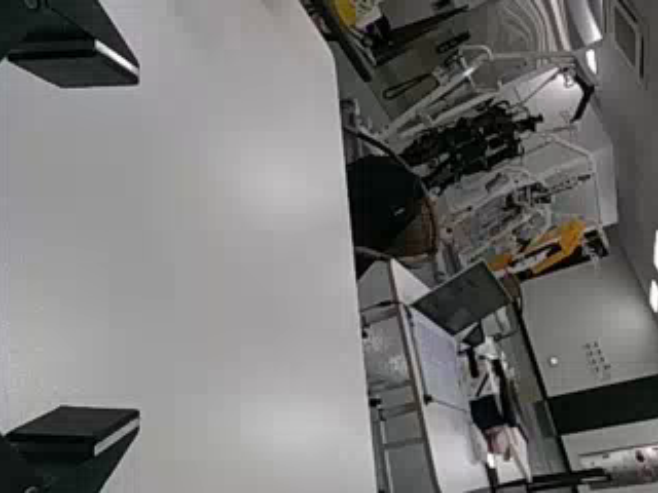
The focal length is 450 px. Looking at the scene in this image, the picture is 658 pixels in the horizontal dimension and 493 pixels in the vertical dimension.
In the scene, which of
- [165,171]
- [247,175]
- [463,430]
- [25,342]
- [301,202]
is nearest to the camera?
[25,342]

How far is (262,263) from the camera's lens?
46.2 centimetres

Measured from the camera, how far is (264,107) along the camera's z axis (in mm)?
599

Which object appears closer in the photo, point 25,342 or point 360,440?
point 25,342

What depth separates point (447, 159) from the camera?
10.882 ft

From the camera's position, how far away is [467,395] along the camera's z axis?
1352mm

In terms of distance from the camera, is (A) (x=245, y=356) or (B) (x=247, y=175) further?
(B) (x=247, y=175)

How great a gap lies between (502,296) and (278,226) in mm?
1005

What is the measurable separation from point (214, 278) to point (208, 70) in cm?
25.5

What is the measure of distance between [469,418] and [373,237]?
65.2 centimetres

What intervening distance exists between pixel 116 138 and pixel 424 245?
1409mm

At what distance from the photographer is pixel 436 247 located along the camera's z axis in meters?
1.642

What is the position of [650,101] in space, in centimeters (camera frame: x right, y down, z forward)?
(345.6, -156.1, 455.8)

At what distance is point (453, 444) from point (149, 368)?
3.374 ft

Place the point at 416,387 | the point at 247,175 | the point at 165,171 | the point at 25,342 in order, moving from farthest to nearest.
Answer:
1. the point at 416,387
2. the point at 247,175
3. the point at 165,171
4. the point at 25,342

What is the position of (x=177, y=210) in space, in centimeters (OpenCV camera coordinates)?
(-12.0, -2.9, 36.4)

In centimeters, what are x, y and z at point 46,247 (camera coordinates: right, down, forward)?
(-15.4, 0.1, 25.2)

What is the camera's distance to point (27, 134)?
270mm

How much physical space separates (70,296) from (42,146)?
0.313 feet

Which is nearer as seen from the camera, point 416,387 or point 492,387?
point 416,387

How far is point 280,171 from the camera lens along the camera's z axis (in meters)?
0.577

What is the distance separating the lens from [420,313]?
123.8cm

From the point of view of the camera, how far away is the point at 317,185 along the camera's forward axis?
670 millimetres
